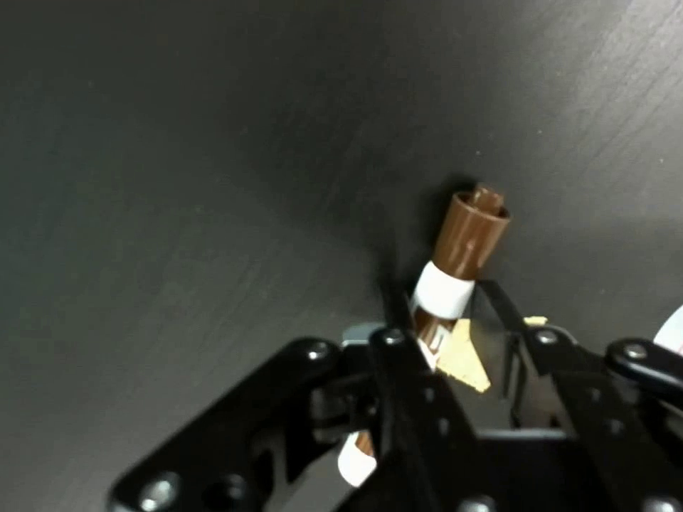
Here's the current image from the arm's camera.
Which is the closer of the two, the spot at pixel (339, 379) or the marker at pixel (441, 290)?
Pretty sure it's the spot at pixel (339, 379).
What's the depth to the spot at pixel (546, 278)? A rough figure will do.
It's roughly 7 inches from the lens.
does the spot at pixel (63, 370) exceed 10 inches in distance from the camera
Nope
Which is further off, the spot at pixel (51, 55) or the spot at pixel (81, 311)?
The spot at pixel (81, 311) sits farther back.
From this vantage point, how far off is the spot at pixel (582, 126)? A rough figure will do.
It's 6 inches away.
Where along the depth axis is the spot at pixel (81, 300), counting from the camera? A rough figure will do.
Around 7 inches.
